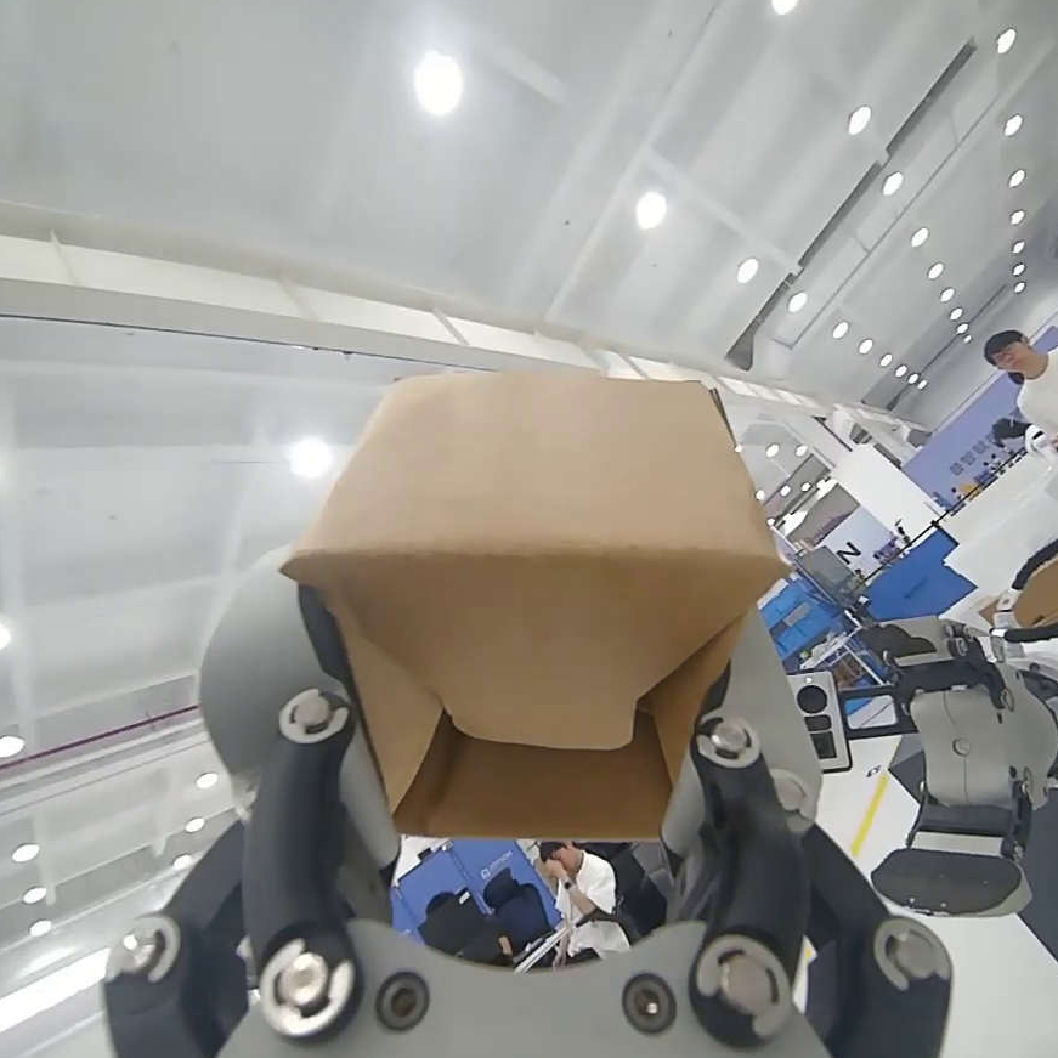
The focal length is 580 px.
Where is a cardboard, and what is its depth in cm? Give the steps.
Position in the image: (537, 563)
Opposite edges: (326, 601), (750, 609)
Size in pixels = sqrt((750 - 326)^2 + (609 - 601)^2) = 424 px
Actual size: about 7.2 cm
Depth = focal length * actual size / size in pixels = 580 * 7.2 / 424 = 9.8 cm
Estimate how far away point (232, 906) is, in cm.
7.7
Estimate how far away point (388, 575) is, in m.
0.094
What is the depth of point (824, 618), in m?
5.888
